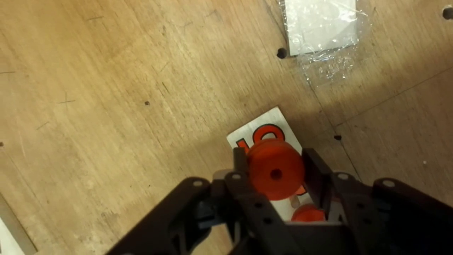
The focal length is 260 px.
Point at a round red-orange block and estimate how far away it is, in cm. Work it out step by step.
Position in the image: (276, 164)
Endpoints: (272, 138), (280, 200)
Apparent size = sqrt((280 - 272)^2 + (200 - 138)^2) = 63 px
Physical size ≈ 4.0 cm
Depth = focal length * physical size / apparent size = 260 * 4.0 / 63 = 16.5 cm
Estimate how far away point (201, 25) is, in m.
0.232
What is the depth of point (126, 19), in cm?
23.8
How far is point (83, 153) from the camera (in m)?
0.264
